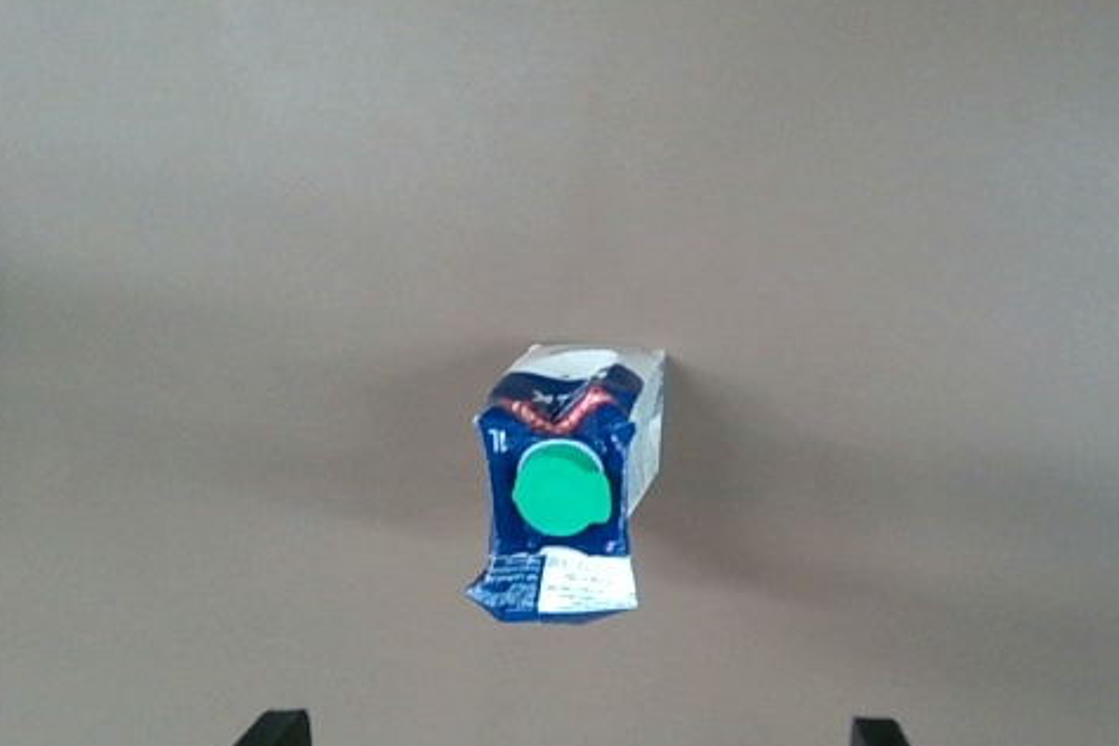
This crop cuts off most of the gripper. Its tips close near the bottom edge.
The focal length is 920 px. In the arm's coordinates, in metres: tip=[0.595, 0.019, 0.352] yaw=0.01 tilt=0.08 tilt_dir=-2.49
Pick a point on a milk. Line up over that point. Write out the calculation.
Milk: pixel (563, 487)
Spot straight below the gripper: (662, 421)
Error right in the image ≈ -0.028 m
Error up in the image ≈ 0.007 m (as if seen from straight overhead; perspective puts the point's pixel below the landing spot)
Image right, in the arm's axes = (cos(yaw), sin(yaw)) = (cos(0.01), sin(0.01)) = (1.000, 0.010)
Image up, in the arm's axes = (-sin(yaw), cos(yaw)) = (-0.010, 1.000)
Move = error right × image right + error up × image up = -0.028 × (1.000, 0.010) + 0.007 × (-0.010, 1.000) = (-0.028, 0.007) m
Target = tip + move = (0.595, 0.019) + (-0.028, 0.007) = (0.567, 0.026) m
Distance to move = √((-0.028)² + 0.007²) = 0.029 m
Lined up to begin with (within 0.02 m)? 0.029 ≥ 0.02, so no
